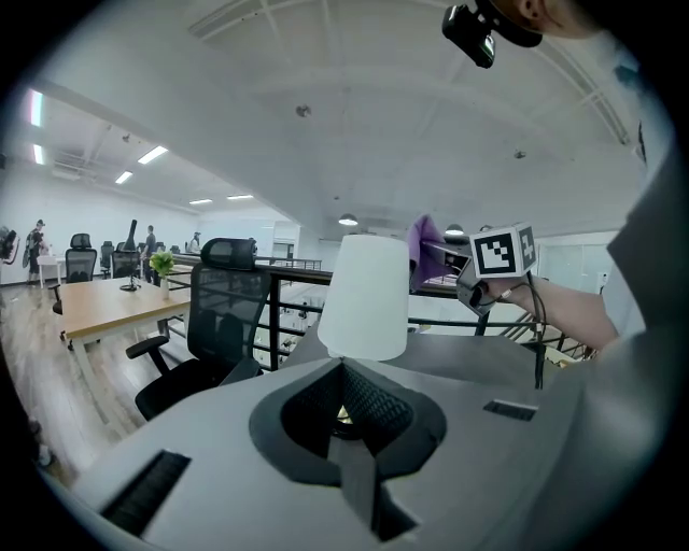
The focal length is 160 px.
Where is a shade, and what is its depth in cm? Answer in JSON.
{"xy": [365, 296], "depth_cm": 21.9}
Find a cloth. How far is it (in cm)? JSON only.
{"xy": [426, 229], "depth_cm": 30.3}
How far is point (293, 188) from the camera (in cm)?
353.6
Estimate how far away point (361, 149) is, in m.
2.789
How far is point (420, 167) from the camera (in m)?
3.048
